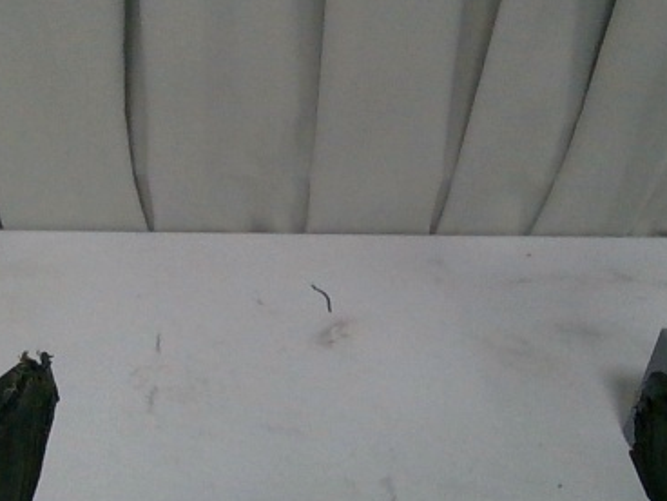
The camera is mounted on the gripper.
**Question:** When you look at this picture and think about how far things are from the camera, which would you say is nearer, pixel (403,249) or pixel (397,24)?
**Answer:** Pixel (397,24).

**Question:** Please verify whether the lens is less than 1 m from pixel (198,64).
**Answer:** Yes.

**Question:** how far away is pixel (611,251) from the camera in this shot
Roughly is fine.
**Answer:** Roughly 0.63 m.

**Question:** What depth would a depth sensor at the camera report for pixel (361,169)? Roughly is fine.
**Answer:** Roughly 0.56 m.

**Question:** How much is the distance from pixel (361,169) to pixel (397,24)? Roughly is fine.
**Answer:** Roughly 0.12 m.

